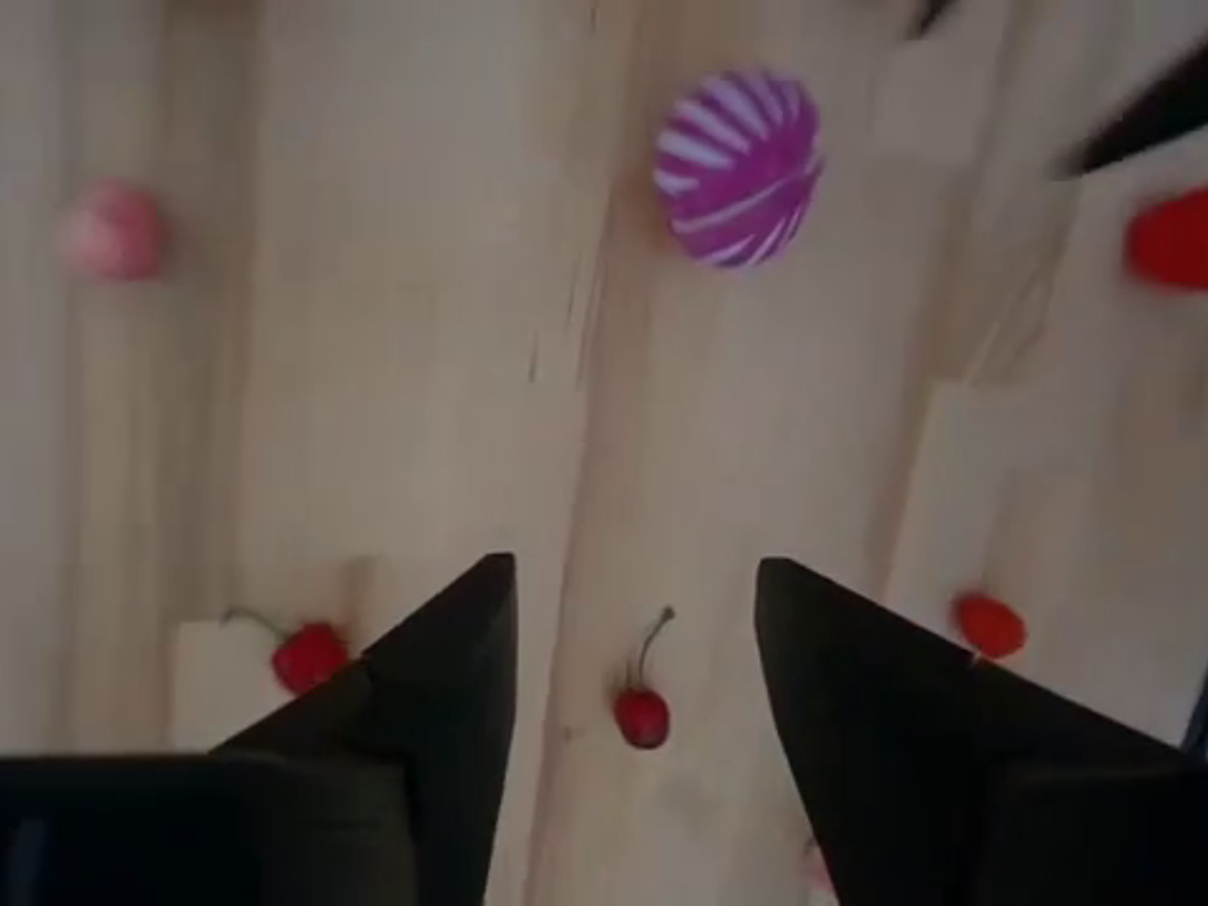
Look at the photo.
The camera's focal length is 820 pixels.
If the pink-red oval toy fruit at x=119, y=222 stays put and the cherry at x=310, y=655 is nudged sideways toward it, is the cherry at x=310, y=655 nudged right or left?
left

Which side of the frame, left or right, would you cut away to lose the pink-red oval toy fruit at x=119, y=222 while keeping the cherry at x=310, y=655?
left

